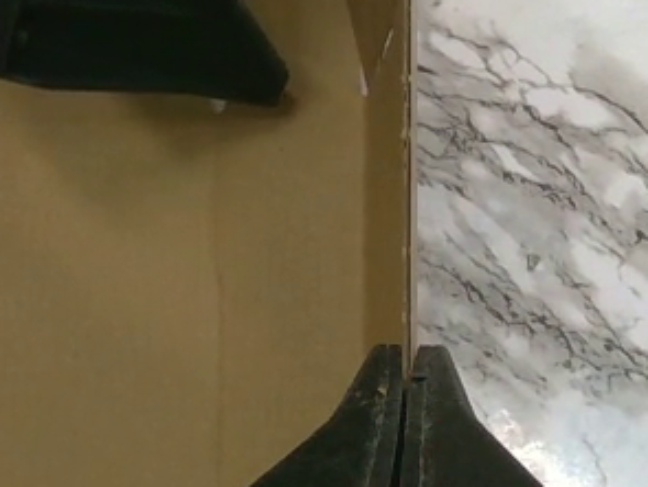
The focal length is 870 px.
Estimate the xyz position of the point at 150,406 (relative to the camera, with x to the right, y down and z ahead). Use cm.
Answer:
(-5.0, 4.8, 26.3)

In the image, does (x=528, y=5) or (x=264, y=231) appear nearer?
(x=264, y=231)

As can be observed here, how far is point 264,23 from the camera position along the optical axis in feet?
0.949

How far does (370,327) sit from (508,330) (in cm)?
7.2

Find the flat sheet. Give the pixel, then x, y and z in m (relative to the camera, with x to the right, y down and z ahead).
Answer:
(71,295), at (-0.075, 0.016, 0.272)

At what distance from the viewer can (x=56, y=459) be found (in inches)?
10.35

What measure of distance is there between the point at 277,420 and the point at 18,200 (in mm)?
107

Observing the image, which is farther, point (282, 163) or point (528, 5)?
point (528, 5)

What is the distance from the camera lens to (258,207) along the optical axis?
0.270 meters

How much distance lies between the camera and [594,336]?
12.01 inches

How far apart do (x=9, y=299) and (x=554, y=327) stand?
0.181 m

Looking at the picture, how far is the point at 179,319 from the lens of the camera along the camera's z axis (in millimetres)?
266

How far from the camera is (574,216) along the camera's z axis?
315 mm

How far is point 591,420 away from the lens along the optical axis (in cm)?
29.9

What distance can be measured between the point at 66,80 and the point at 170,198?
0.167ft

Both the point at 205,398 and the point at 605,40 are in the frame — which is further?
the point at 605,40

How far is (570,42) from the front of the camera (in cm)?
32.9

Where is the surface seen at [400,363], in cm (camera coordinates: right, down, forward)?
(1.2, 1.9, 13.4)
